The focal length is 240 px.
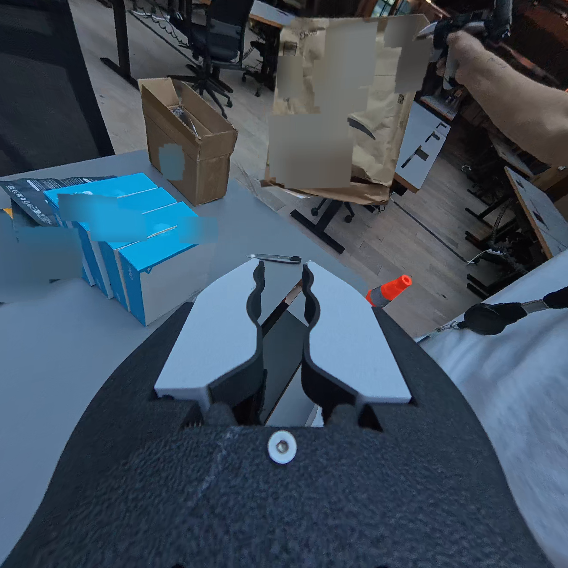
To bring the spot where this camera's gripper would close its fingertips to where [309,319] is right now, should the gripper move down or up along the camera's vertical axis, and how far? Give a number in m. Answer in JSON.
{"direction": "down", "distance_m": 0.027}

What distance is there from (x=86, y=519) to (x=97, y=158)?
2.561 ft

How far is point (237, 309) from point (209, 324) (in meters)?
0.01

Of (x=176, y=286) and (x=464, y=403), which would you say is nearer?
(x=464, y=403)

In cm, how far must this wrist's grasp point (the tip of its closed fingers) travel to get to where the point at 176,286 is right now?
31.3

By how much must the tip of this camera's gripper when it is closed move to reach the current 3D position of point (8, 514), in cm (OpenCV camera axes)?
(-30.1, 26.4, 11.9)

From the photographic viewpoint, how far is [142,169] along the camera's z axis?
62.8 cm

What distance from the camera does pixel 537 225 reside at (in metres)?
2.18

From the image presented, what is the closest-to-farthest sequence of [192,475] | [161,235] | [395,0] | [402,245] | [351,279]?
[192,475]
[161,235]
[351,279]
[402,245]
[395,0]

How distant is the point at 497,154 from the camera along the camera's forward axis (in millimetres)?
4913

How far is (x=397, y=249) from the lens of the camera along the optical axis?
2.47 meters

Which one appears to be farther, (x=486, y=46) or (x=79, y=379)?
(x=486, y=46)

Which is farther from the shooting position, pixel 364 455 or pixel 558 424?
pixel 558 424

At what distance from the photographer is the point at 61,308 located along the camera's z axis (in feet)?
1.27

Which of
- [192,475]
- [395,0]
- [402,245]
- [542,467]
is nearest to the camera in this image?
[192,475]

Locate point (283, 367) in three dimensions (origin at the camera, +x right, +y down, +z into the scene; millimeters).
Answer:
(-1, 168, 478)

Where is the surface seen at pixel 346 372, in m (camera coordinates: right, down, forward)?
(0.018, 0.025, 0.068)

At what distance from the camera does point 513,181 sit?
315.7cm

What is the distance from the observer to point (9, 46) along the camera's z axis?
43.9 cm

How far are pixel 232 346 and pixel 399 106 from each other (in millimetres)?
692

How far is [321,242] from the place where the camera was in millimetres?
2039

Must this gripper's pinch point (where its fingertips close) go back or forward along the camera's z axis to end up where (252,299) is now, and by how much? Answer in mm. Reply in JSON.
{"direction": "back", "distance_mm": 47}

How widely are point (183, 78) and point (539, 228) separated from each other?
368.0 cm

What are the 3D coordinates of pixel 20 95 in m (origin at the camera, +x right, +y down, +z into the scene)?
(-0.532, -0.381, 0.481)

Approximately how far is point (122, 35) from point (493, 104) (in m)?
2.93

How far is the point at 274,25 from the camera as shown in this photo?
2735mm

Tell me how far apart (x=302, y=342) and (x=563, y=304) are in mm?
390
